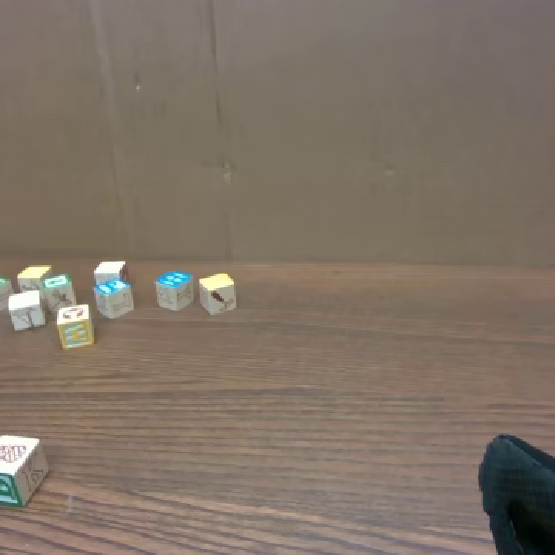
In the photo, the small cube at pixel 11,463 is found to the left of the gripper.
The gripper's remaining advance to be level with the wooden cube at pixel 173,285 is forty-one centimetres.
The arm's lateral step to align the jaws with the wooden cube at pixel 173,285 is eight centimetres to the left.
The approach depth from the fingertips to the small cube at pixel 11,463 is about sixteen centimetres.
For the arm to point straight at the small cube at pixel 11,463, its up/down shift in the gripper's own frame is seventeen centimetres down.
